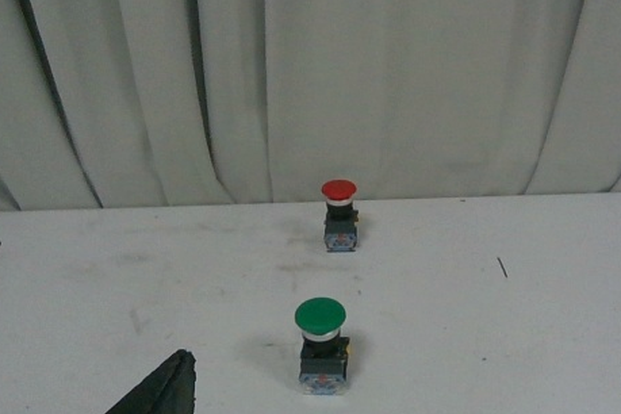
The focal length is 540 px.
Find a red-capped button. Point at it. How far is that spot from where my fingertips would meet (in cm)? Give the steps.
Where the fingertips would meet: at (392, 352), depth ≈ 10.0 cm
Red-capped button: at (338, 190), depth ≈ 57.7 cm
Forward = object depth - fingertip depth = 57.7 - 10.0 = 47.7 cm
Right of the fingertips ≈ -2.0 cm
Down from the fingertips ≈ -6.6 cm
Straight-line distance = sqrt(forward^2 + right^2 + down^2) = sqrt(47.7^2 + (-2.0)^2 + (-6.6)^2) = 48.2 cm
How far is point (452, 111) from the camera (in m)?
0.630
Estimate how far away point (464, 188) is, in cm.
69.9
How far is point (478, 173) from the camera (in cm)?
68.7
